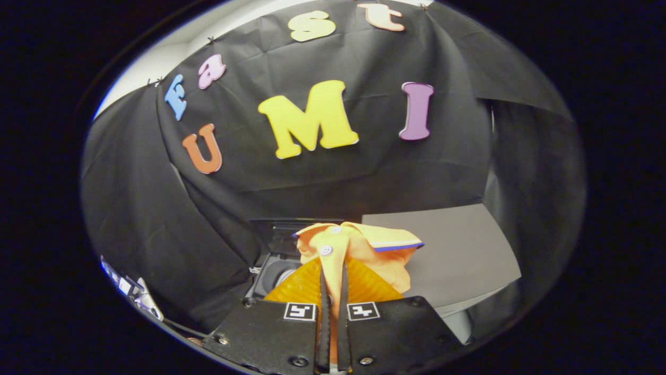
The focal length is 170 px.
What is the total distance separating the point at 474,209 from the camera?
1.205ft

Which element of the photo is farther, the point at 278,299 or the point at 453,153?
the point at 453,153

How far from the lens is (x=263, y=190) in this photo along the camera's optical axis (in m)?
0.855

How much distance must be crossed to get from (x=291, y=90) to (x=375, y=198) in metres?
0.687

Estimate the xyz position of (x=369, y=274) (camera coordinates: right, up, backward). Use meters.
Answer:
(0.025, -0.071, -0.105)

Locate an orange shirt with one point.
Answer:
[363,250]

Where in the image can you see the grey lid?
[458, 250]

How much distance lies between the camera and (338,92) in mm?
552

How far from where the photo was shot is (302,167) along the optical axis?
757mm

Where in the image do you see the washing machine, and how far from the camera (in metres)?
(275, 274), 0.594 metres

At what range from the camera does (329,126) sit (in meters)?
0.633

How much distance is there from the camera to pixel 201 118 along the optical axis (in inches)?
24.94

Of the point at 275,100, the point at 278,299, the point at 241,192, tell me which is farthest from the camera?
the point at 241,192

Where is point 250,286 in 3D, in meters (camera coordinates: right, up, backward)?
(-0.773, -1.049, -1.192)

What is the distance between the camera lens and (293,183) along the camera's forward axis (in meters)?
0.809

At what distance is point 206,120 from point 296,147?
1.841 feet

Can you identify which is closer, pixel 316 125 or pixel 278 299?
pixel 278 299

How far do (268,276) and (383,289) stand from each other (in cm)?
64.5

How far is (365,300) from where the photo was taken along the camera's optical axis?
0.073 m

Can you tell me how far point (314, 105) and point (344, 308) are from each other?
0.682 meters
